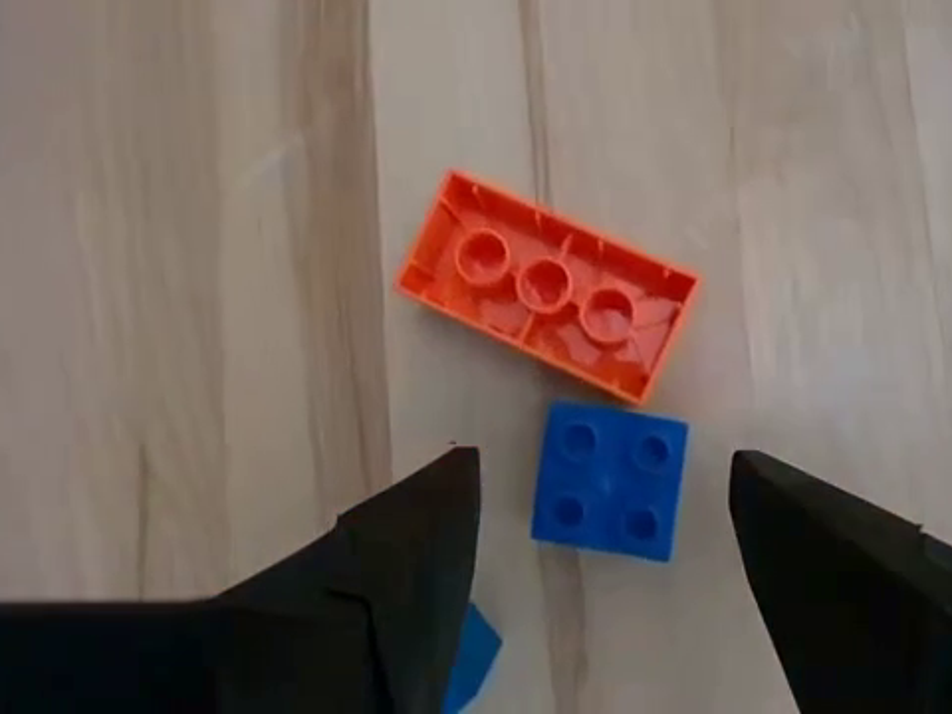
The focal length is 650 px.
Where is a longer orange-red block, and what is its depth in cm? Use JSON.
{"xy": [546, 284], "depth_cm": 15.1}
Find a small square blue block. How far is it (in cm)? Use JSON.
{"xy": [609, 478], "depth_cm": 14.5}
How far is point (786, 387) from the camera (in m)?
0.161
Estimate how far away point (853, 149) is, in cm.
16.4
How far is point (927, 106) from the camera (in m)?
0.163
